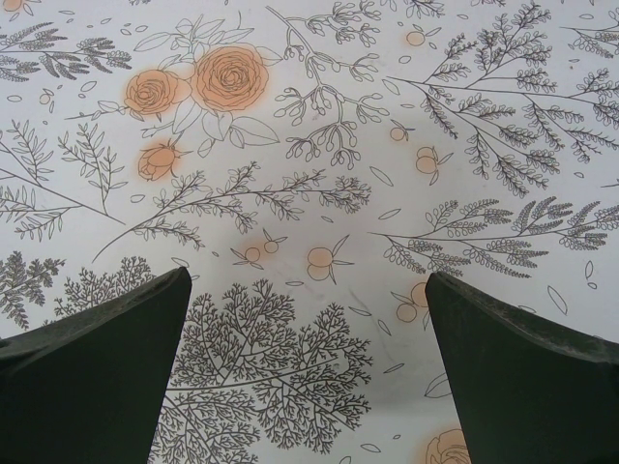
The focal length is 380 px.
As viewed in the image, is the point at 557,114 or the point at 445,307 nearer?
the point at 445,307

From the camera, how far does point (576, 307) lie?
0.159 metres

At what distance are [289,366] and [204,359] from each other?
0.120 ft

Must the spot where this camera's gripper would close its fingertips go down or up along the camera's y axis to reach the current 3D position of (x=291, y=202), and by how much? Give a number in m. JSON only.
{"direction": "up", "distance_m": 0.032}

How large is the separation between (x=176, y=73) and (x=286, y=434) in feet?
0.590

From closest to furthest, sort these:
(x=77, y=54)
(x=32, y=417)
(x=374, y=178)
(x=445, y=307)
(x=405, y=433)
(x=32, y=417) → (x=445, y=307) → (x=405, y=433) → (x=374, y=178) → (x=77, y=54)

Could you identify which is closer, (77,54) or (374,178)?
(374,178)

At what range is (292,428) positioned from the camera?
154mm

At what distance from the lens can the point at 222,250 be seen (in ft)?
0.566

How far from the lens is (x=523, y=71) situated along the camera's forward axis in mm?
187

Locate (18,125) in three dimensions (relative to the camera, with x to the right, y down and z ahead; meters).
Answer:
(-0.150, -0.054, 0.194)

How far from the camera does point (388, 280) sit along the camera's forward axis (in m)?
0.166

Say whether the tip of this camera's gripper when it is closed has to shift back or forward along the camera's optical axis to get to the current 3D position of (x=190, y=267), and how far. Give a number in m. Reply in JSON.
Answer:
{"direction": "forward", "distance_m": 0.022}

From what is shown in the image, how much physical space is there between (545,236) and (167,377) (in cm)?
16.4

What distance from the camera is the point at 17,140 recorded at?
7.54 inches

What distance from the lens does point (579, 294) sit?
0.161 meters

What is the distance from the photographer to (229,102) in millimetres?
191

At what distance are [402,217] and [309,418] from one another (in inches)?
3.72

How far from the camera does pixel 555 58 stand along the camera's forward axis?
18.8 cm

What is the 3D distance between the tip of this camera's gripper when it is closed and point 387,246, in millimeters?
43

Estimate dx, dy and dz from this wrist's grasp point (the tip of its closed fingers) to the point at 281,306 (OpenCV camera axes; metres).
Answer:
(-0.011, 0.014, 0.016)

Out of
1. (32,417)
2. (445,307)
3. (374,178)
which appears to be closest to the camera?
(32,417)

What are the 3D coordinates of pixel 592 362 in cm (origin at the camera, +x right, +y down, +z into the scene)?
(4.7, 2.2, 6.3)

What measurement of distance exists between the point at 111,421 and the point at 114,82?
0.171 metres

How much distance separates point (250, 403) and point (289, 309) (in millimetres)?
41

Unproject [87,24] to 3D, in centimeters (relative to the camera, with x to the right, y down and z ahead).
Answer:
(-12.3, -11.3, 20.7)

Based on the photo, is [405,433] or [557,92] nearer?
[405,433]
